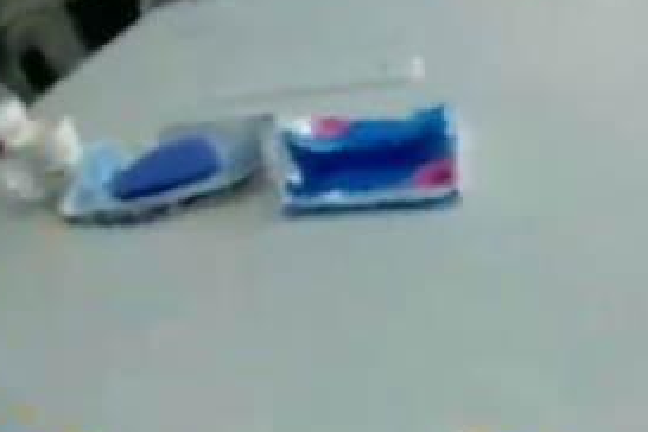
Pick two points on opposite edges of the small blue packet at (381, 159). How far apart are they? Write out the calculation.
Physical size ≈ 13.0 cm
Edges: (280, 169), (457, 152)
Size in the image = √((457 − 280)² + (169 − 152)²) = 178 px
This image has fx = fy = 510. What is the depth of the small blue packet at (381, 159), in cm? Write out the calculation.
Depth = focal length × physical size / size in the image = 510 × 13.0 / 178 = 37.2 cm
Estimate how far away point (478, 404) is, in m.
0.20
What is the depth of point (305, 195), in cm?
35.9
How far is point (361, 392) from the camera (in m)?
0.23
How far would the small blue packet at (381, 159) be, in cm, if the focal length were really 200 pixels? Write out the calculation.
Depth = focal length × physical size / size in the image = 200 × 13.0 / 178 = 14.6 cm
